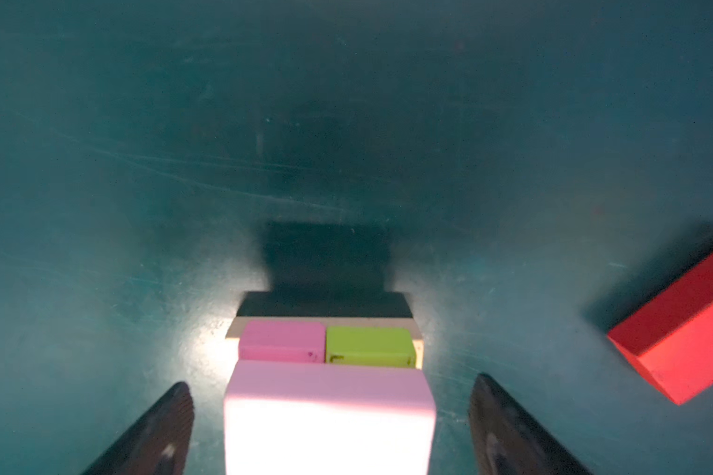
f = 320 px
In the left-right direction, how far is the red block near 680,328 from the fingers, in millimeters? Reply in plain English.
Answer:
I need to move sideways to line up with the red block near 680,328, and the move is 131 millimeters to the right.
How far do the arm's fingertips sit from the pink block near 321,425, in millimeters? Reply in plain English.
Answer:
Distance from the fingertips to the pink block near 321,425: 7 millimeters.
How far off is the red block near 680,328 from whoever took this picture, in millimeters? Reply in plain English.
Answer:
The image puts the red block near 680,328 at a depth of 114 millimeters.
